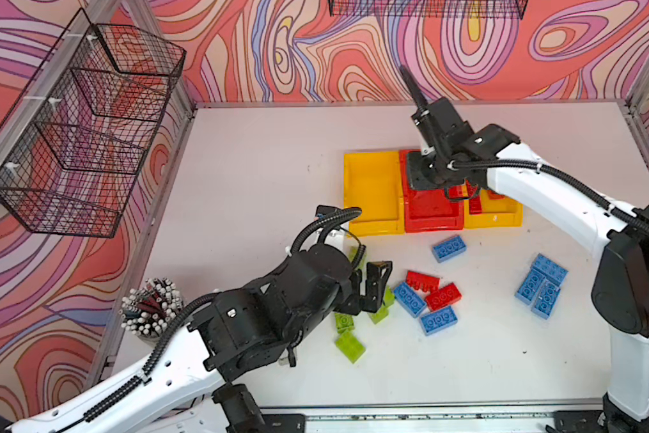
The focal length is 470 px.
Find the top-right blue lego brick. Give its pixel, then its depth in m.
(545, 268), 0.926 m
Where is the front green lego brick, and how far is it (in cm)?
(353, 349), 82.6 cm
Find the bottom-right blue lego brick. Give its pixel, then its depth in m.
(545, 302), 0.883 m
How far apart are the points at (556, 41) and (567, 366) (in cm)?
73.9
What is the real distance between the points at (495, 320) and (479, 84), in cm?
62.4
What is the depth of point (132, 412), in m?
0.44
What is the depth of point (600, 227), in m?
0.52
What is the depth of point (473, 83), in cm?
124.7
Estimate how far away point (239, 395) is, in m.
0.67
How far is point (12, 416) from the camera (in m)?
0.68
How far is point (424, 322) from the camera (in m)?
0.85
